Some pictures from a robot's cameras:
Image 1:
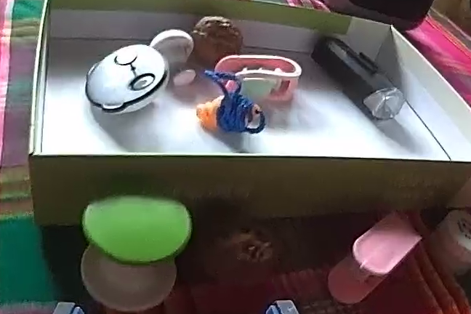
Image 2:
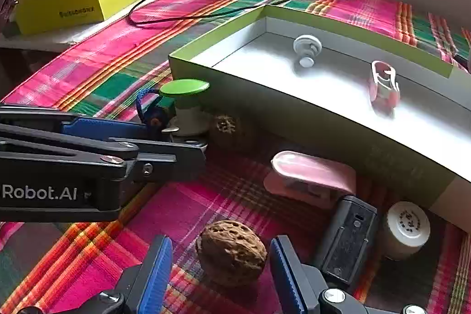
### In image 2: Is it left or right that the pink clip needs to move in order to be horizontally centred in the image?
left

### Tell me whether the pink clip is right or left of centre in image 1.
right

